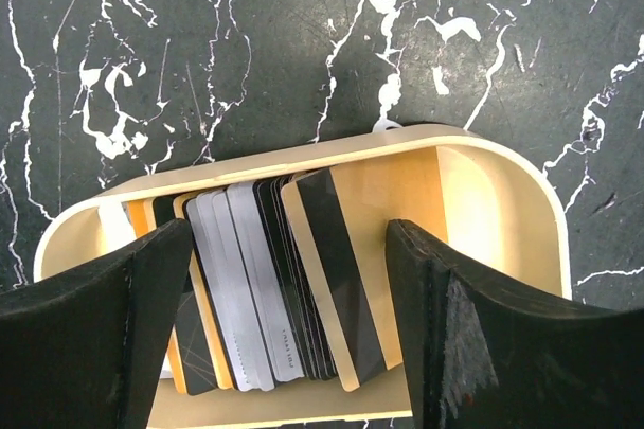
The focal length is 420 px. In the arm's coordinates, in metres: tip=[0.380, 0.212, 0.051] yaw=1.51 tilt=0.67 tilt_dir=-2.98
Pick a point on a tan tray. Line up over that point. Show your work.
Tan tray: pixel (505, 219)
Going straight down, the gripper lands at: (287, 225)
Gap right in the image ≈ 0.084 m
Gap up in the image ≈ -0.003 m
Image right, in the arm's axes = (cos(yaw), sin(yaw)) = (cos(1.51), sin(1.51)) = (0.061, 0.998)
Image up, in the arm's axes = (-sin(yaw), cos(yaw)) = (-0.998, 0.061)
Move = gap right * image right + gap up * image up = 0.084 * (0.061, 0.998) + (-0.003) * (-0.998, 0.061) = (0.008, 0.084) m
Target = tip + move = (0.380, 0.212) + (0.008, 0.084) = (0.388, 0.296) m
Distance to move = sqrt(0.008^2 + 0.084^2) = 0.084 m
Already lined up (within 0.02 m)? 0.084 >= 0.02, so no
